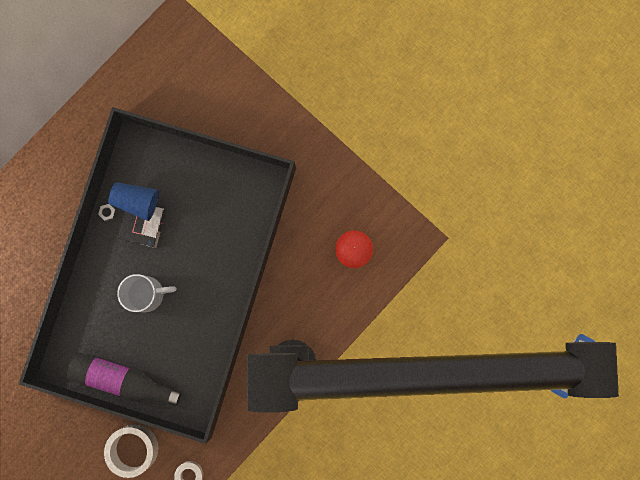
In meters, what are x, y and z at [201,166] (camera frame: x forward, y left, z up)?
(1.683, 0.257, 0.159)

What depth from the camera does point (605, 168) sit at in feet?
7.909

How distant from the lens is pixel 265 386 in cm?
114.5

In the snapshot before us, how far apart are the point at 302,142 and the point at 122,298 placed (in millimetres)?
504

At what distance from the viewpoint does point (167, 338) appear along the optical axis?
164.8cm

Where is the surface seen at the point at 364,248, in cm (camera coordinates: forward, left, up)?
(159.3, -9.1, -1.7)

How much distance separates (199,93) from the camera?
170.3 centimetres

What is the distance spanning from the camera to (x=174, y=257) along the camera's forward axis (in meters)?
1.665

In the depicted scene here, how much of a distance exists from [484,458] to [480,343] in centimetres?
34.2

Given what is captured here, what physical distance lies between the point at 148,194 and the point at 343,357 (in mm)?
997

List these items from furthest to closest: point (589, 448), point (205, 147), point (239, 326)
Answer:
1. point (589, 448)
2. point (205, 147)
3. point (239, 326)

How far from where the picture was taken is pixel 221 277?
165.8cm

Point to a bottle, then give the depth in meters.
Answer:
[118,380], 1.582 meters

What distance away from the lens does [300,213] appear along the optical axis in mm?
1672

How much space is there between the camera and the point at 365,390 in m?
1.172

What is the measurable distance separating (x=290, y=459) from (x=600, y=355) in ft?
4.407

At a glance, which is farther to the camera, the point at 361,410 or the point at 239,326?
the point at 361,410

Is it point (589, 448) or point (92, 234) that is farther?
point (589, 448)
